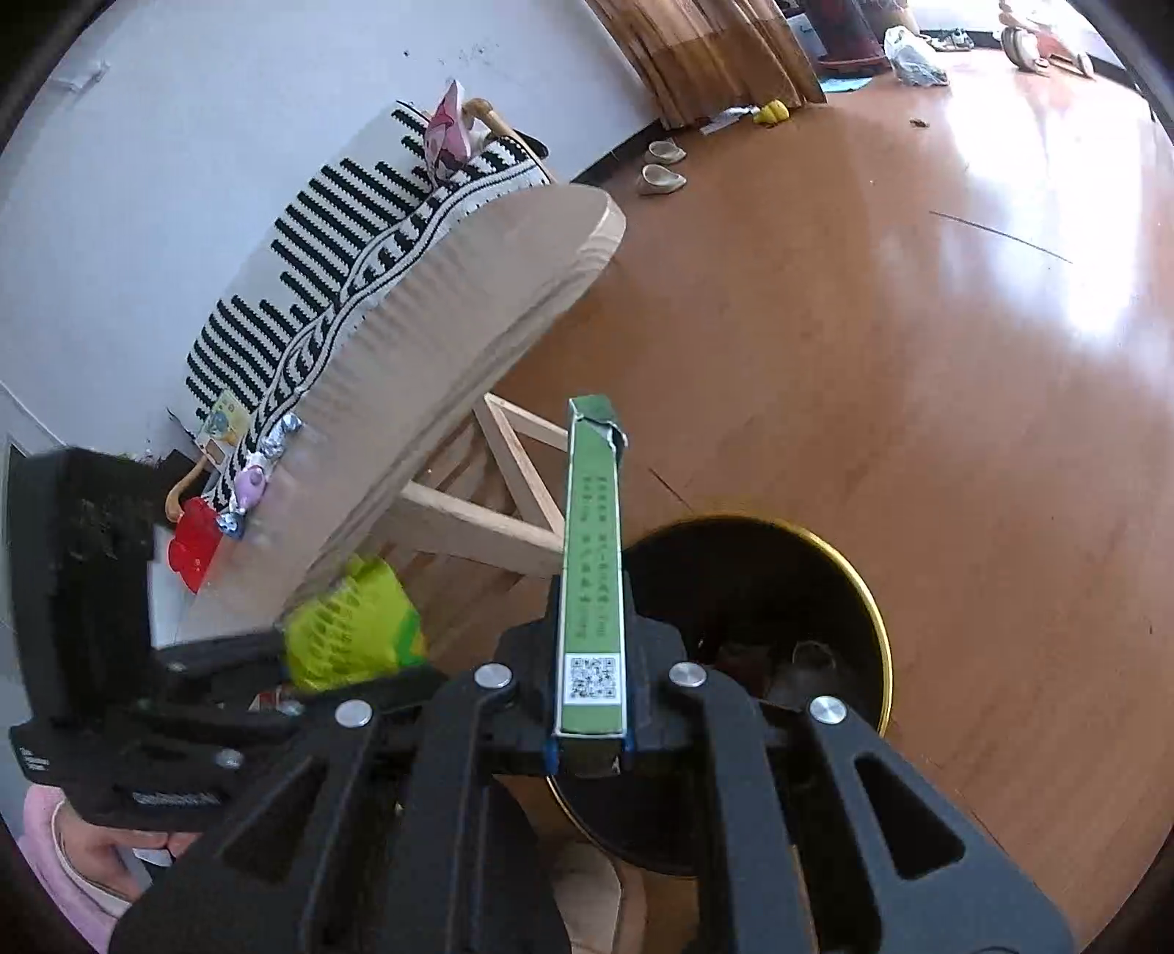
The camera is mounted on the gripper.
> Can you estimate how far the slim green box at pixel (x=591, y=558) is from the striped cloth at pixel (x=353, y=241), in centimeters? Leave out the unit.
172.4
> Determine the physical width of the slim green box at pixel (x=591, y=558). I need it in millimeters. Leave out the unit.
15
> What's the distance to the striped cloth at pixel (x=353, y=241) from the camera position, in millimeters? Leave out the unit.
1308
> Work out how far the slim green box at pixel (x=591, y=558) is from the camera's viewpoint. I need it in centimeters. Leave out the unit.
10.8
